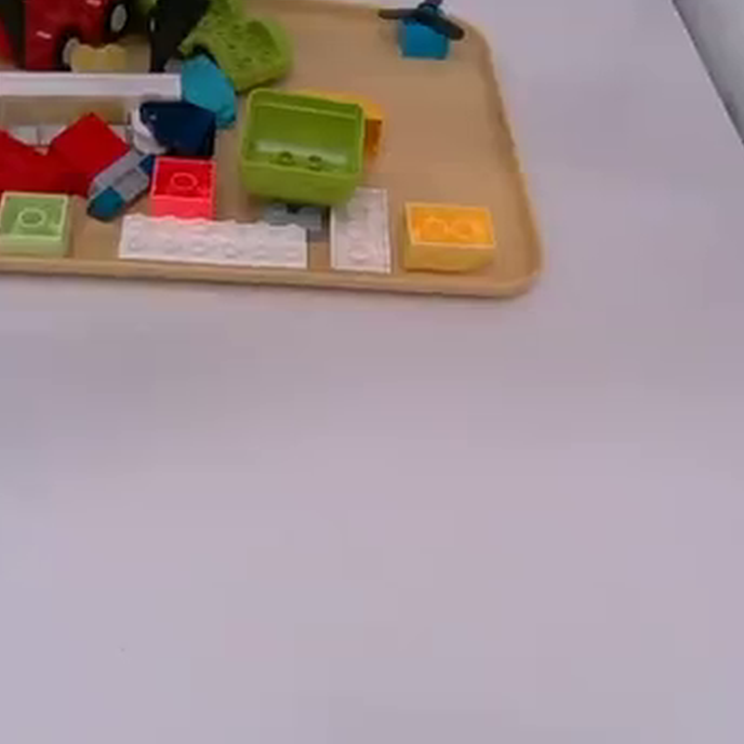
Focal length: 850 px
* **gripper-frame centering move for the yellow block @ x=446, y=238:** 2 in right and 2 in down
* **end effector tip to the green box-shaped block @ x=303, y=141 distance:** 17 in
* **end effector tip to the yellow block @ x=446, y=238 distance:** 15 in
